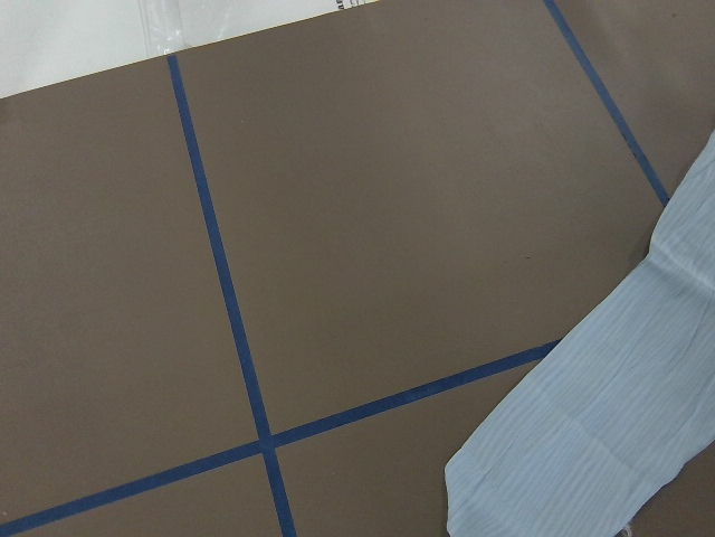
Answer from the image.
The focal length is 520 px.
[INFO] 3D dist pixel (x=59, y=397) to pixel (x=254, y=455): 0.166 metres.
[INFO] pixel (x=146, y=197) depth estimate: 0.478 metres.
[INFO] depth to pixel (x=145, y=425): 0.409 metres.
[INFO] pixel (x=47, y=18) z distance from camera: 0.681 metres.
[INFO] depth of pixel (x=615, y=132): 0.499 metres.
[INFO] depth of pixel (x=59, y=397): 0.417 metres.
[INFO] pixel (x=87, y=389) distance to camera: 0.419 metres.
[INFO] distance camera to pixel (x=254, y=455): 0.401 metres.
